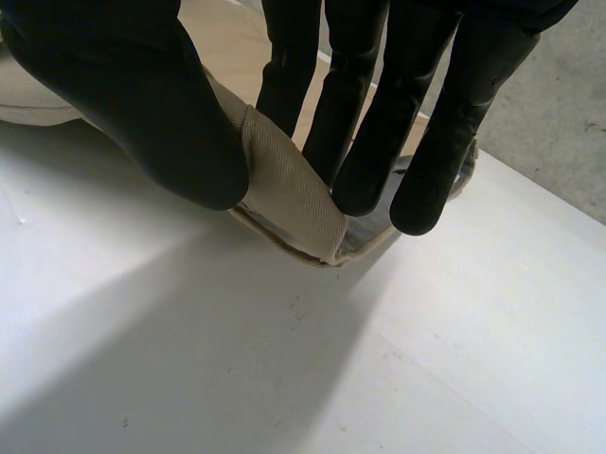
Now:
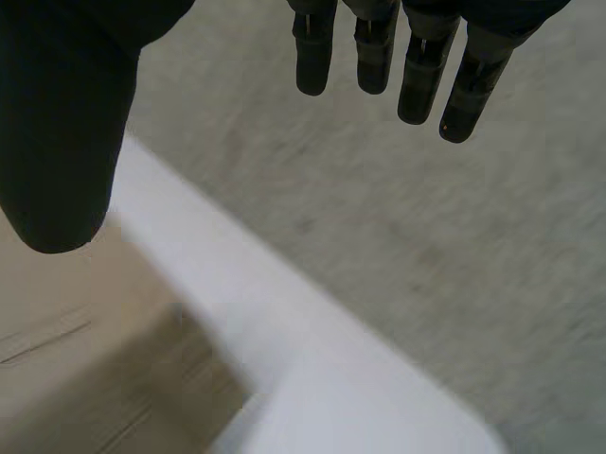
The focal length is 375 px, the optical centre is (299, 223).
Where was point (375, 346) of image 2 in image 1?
[540, 191]
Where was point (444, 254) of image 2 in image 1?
out of view
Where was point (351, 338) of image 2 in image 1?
[516, 182]
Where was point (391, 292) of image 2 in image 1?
[558, 136]
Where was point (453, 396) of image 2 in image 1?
out of view
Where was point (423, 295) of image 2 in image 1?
[599, 134]
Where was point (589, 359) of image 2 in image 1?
out of view
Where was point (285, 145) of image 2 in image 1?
out of view
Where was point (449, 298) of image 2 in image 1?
out of view
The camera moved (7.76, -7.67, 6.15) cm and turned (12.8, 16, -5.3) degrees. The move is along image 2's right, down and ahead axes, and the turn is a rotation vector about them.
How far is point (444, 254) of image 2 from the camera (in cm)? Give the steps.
In image 1: out of view, so can't triangulate
Estimated depth ≈ 57.5 cm
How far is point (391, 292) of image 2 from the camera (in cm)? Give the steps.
In image 1: (558, 136)
Lens distortion: small
Without the rotation = (558, 136) rotated by (-12.8, -16, 5.3) degrees = (424, 243)
Shift in y = 243 − 292 = -49 px
Pixels from centre = 243 − 223 = 20 px
Depth = (focal length × move down − pixels from centre × move ahead) / shift = (375 × (-7.67) − 20 × 6.15) / (-49) = (-2876.25 − 123) / (-49) = -2999.25 / (-49) = 61.2 cm
